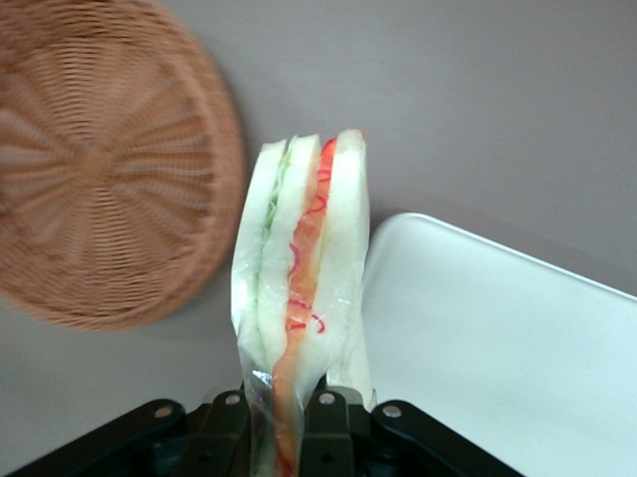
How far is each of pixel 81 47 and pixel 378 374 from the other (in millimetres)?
404

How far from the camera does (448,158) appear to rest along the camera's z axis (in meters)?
0.340

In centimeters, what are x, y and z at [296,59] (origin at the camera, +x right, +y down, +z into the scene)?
(-1.9, -15.4, 33.5)

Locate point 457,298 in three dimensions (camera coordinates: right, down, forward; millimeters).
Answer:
(130, 56, 361)

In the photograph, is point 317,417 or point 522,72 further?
point 522,72

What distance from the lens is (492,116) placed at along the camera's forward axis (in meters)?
0.330

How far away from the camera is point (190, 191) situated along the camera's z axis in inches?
14.03

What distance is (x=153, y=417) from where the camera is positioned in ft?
0.343

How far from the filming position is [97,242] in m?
0.376

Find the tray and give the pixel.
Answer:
(499, 339)

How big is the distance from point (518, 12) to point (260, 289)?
324mm

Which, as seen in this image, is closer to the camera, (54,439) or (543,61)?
(543,61)

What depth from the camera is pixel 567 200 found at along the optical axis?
33.7cm

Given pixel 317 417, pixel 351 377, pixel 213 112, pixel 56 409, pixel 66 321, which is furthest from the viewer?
pixel 56 409

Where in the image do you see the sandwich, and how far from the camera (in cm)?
[302, 299], 12.6 cm

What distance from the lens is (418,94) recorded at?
33.2 cm

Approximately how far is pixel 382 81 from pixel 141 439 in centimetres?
31.5

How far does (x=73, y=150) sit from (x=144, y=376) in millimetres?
239

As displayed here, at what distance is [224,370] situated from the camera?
403 mm
